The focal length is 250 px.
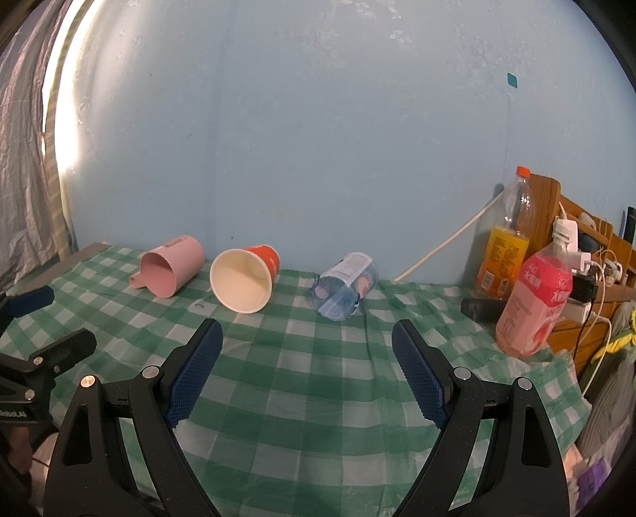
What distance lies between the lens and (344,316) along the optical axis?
1.030 feet

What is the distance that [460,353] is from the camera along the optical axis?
0.843 ft

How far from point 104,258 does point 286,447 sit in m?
0.51

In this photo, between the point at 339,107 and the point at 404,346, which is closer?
the point at 404,346

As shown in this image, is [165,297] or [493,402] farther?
[165,297]

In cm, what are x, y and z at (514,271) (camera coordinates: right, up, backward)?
(37.3, -2.3, -32.7)

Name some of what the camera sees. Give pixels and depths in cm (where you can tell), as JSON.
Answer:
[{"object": "pink drink bottle", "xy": [537, 298]}, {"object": "pink handled cup", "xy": [169, 269]}, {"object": "clear blue plastic cup", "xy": [344, 286]}, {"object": "wooden shelf", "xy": [598, 236]}, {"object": "tall orange-capped bottle", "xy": [509, 247], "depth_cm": 32.3}]

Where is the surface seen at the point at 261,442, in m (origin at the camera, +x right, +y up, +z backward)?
(-0.039, -0.150, -0.157)

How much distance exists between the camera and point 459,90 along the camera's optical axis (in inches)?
12.12

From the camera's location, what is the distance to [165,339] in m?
0.25

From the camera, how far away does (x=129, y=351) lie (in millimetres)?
212

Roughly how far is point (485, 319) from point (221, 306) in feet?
1.39

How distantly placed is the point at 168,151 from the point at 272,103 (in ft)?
0.73

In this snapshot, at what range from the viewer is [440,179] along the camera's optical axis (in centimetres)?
37.9

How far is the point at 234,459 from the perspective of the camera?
0.450 ft

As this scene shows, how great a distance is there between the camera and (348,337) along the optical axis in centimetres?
29.8

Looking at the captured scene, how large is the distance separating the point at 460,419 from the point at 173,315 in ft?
1.09

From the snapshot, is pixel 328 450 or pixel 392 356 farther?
pixel 392 356
